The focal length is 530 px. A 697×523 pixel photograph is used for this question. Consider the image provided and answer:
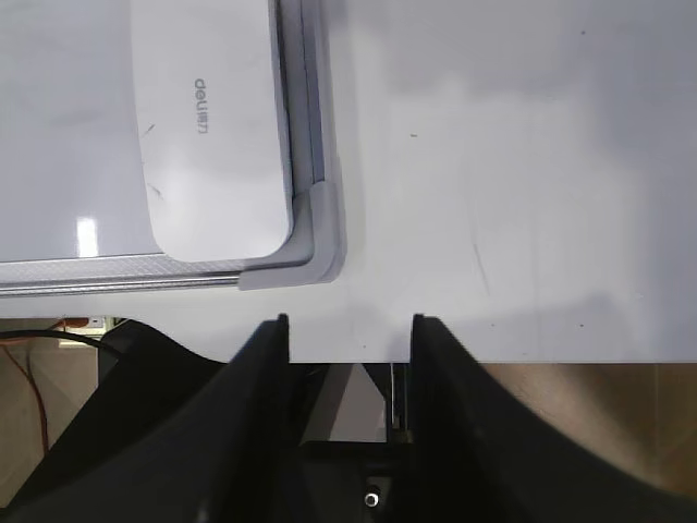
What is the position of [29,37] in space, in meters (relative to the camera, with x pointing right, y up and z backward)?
(-0.162, 0.103, -0.272)

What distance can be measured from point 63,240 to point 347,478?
0.19m

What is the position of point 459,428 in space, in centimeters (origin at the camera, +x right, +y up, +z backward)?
(1.6, -2.9, -8.2)

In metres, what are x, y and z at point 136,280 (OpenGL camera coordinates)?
(-0.107, -0.019, -0.267)

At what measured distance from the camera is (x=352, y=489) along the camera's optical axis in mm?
266

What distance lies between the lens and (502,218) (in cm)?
25.8

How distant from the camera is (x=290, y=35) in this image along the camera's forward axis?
25.3cm

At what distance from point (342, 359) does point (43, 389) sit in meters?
1.06

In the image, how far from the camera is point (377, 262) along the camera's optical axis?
26.7 cm

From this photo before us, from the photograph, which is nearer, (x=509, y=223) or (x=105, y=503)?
(x=105, y=503)

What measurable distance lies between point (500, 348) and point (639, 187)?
99 millimetres

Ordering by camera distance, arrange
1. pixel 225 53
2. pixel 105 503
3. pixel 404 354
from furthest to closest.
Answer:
pixel 404 354 → pixel 225 53 → pixel 105 503

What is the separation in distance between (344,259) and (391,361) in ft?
0.18

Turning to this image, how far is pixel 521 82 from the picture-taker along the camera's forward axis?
25.3 cm

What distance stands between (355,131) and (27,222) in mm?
175

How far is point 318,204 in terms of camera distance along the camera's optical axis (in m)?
0.25

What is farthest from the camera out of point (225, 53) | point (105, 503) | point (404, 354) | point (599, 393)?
point (599, 393)

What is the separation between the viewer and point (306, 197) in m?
0.25

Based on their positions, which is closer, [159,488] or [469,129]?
[159,488]

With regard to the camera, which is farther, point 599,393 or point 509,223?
point 599,393

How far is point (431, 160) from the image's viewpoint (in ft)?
0.85

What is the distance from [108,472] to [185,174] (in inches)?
7.01

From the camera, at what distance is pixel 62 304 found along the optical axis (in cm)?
28.0
